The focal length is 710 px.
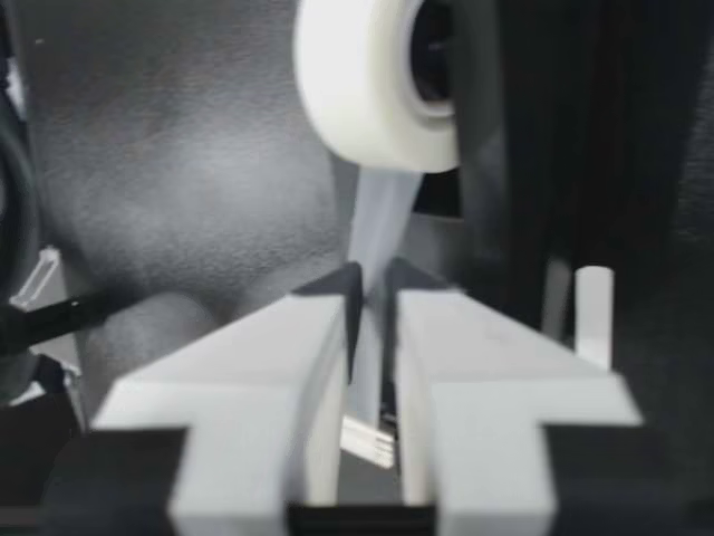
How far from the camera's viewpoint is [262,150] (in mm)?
261

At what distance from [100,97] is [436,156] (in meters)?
0.225

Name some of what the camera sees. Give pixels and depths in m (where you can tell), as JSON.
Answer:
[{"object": "tape", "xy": [378, 233]}, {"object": "white roll", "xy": [374, 84], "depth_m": 0.136}]

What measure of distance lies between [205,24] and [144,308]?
0.147 meters

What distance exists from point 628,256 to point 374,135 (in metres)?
0.077

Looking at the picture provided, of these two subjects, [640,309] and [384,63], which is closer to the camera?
[384,63]

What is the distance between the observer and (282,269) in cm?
27.1

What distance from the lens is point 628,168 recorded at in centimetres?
17.3

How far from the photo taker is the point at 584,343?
194 mm

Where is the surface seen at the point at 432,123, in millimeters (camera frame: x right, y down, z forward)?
(17, -33, 151)

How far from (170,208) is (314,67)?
185mm

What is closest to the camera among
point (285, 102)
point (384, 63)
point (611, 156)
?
point (384, 63)

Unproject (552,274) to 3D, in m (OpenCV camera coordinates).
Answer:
(0.049, -0.001, 0.175)

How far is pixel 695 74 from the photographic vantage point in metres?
0.157

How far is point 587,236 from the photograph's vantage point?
0.184 meters

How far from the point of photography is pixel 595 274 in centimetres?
18.6

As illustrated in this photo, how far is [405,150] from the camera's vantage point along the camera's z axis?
5.80 inches

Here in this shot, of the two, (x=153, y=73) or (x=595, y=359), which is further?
(x=153, y=73)
